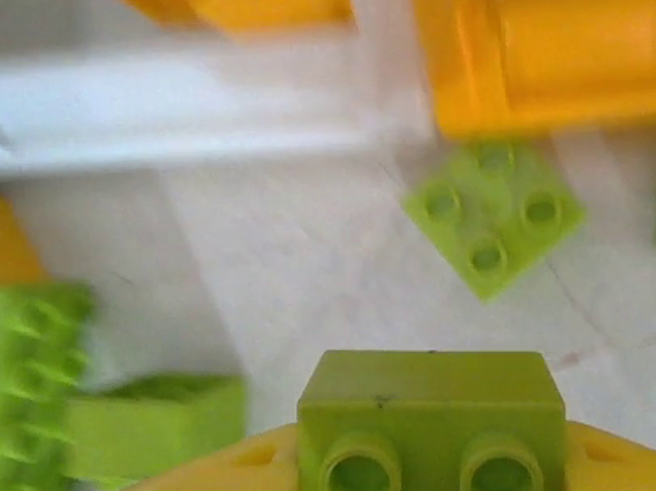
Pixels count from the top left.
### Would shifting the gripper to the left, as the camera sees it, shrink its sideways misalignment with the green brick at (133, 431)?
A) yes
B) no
A

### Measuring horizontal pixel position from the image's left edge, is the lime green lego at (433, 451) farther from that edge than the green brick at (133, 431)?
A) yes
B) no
A

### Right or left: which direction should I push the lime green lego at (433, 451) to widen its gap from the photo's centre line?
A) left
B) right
B

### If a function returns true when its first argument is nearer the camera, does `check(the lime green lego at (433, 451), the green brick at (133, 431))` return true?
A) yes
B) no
A

